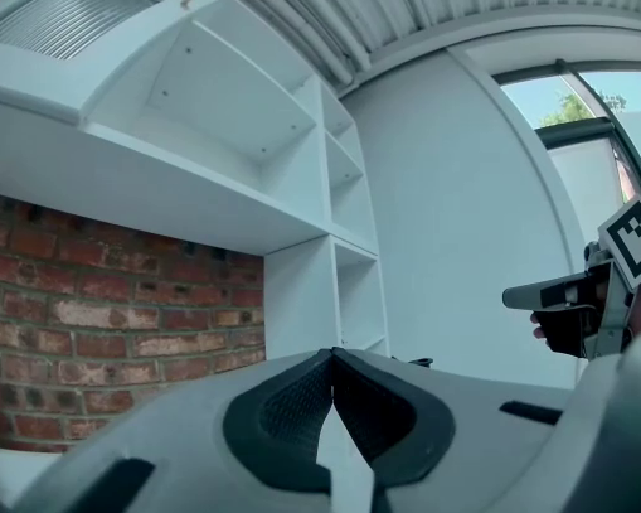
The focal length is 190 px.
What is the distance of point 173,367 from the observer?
0.333m

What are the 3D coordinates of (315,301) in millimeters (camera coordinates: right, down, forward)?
(-10, 94, 387)

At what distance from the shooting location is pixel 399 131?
3.176 feet

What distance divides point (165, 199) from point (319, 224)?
260 mm

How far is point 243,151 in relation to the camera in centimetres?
52.3

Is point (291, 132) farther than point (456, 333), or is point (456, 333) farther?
point (456, 333)

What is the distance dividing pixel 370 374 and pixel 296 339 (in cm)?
36.0

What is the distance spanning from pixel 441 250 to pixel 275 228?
2.429ft

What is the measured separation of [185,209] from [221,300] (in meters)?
0.294

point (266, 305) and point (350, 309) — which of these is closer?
point (266, 305)

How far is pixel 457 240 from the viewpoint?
2.360 feet

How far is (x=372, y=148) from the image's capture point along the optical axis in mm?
1071

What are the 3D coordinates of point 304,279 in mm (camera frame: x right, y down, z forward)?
(-36, 50, 416)

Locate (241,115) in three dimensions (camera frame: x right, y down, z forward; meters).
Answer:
(-0.204, -0.360, 0.401)

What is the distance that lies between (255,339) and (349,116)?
3.125ft

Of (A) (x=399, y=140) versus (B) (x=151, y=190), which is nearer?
(B) (x=151, y=190)

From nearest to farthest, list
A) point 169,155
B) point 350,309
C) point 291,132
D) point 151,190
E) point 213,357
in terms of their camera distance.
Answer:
point 169,155 → point 151,190 → point 213,357 → point 291,132 → point 350,309

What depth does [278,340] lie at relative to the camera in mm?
433

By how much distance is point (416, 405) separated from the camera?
1.96 inches

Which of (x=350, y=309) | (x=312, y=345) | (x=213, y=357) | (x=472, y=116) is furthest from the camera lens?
(x=472, y=116)

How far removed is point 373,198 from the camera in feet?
3.325

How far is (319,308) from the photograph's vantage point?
1.242 feet

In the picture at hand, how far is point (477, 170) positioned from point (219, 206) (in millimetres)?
1032
